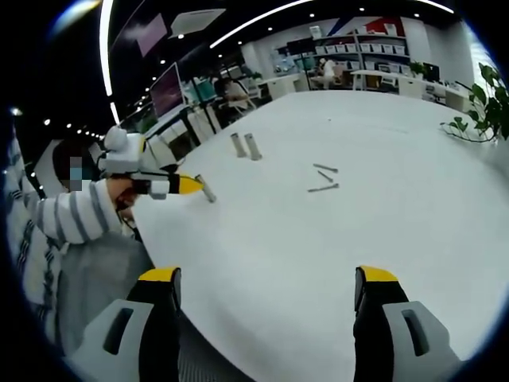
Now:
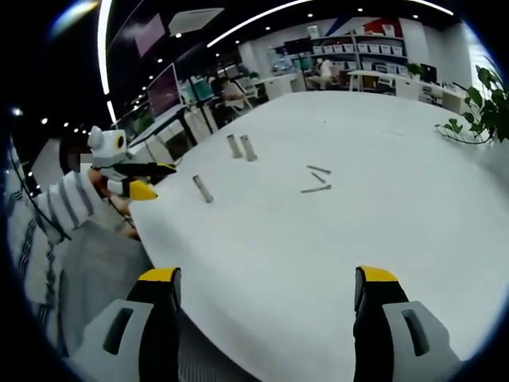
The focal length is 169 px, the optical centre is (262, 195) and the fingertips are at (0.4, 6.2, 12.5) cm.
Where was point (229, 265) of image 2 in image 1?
[231, 265]
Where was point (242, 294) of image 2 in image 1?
[245, 294]
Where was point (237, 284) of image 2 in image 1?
[239, 284]
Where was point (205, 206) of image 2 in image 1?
[208, 206]
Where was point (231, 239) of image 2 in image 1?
[234, 238]
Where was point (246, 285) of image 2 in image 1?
[249, 285]
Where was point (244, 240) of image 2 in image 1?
[248, 240]
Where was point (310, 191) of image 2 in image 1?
[316, 190]
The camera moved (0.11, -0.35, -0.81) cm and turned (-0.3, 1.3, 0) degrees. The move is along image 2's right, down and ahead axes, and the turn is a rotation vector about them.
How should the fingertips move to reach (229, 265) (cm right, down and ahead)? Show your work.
In image 1: (231, 265)
Lens distortion: small
Corrected for the turn = (231, 265) rotated by (0.3, -1.3, 0) degrees = (227, 264)
Disparity in x = 227 - 229 = -2 px, too small to triangulate
Depth by eye ≈ 21.7 cm
Right of the camera ≈ -4.6 cm
Down from the camera ≈ 9.7 cm
From the fingertips = (right, down, depth) - fingertips = (-4.6, 9.7, 21.7) - (0.4, 6.2, 12.5) = (-5.0, 3.5, 9.2) cm
Would the fingertips close on that exact spot? no
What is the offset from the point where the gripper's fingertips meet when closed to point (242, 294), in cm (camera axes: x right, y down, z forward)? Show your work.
In image 1: (245, 294)
Lens distortion: too large to triangulate
Depth by eye ≈ 18.1 cm
Right of the camera ≈ -2.4 cm
Down from the camera ≈ 12.1 cm
From the fingertips = (right, down, depth) - fingertips = (-2.4, 12.1, 18.1) - (0.4, 6.2, 12.5) = (-2.8, 5.9, 5.6) cm
Would the fingertips close on that exact spot? no
